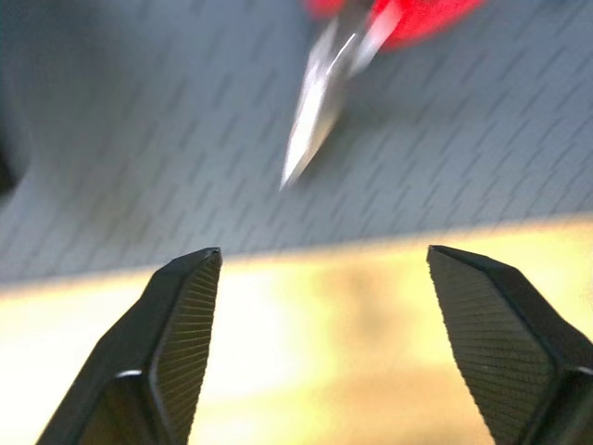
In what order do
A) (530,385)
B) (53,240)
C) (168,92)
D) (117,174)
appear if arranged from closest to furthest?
(530,385)
(168,92)
(117,174)
(53,240)

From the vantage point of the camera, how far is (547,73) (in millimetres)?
212

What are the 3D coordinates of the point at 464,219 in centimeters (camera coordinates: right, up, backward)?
(13.8, 0.4, -30.0)

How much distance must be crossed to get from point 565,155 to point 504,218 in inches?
2.57

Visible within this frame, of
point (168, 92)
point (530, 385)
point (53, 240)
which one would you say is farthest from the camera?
point (53, 240)

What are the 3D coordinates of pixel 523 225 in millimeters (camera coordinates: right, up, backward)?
(191, -1, -305)

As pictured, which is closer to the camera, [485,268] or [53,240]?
[485,268]

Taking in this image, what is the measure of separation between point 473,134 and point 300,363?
18.9cm

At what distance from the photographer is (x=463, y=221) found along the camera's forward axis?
301mm

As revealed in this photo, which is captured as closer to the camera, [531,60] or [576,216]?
[531,60]

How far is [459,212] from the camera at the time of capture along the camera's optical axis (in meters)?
0.294

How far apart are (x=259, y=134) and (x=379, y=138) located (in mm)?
76

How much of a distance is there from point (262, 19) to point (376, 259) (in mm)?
188

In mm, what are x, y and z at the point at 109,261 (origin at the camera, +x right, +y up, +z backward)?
(-156, -31, -302)

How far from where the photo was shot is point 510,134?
0.795 ft

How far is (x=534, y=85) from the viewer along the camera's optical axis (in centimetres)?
21.6

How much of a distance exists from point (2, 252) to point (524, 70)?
392 mm

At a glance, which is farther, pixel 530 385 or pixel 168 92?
pixel 168 92

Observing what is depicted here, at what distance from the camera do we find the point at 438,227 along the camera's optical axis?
1.005 feet

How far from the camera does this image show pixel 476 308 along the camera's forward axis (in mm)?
80

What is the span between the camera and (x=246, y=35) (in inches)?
7.12

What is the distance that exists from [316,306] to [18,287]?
0.810 ft

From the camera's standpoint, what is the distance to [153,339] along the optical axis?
62 mm
